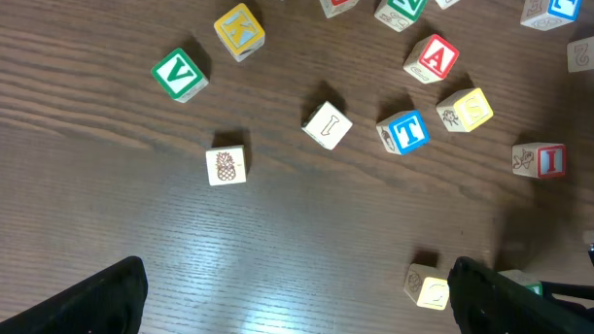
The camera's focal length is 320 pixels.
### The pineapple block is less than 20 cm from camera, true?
No.

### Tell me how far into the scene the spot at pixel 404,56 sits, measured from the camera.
29.8 cm or so.

